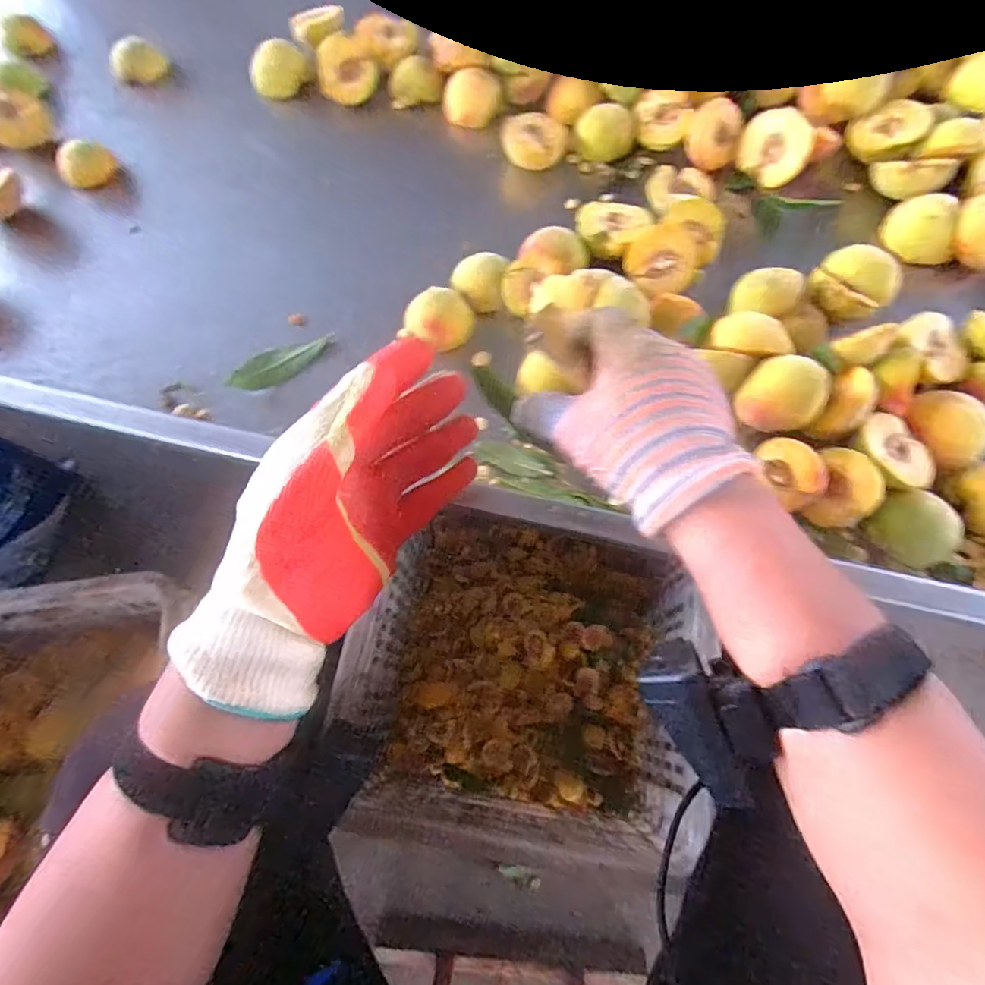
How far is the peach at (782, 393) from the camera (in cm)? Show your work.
Edge pixels: (735, 393), (830, 393)
Real size ≈ 7.3 cm
Apparent size = 830 - 735 = 95 px
Focal length ≈ 530 px
Depth = focal length × real size / apparent size = 530 × 7.3 / 95 = 40.7 cm
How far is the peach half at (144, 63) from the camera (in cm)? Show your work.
Edge pixels: (109, 60), (170, 60)
Real size ≈ 7.3 cm
Apparent size = 170 - 109 = 61 px
Depth = focal length × real size / apparent size = 530 × 7.3 / 61 = 63.4 cm
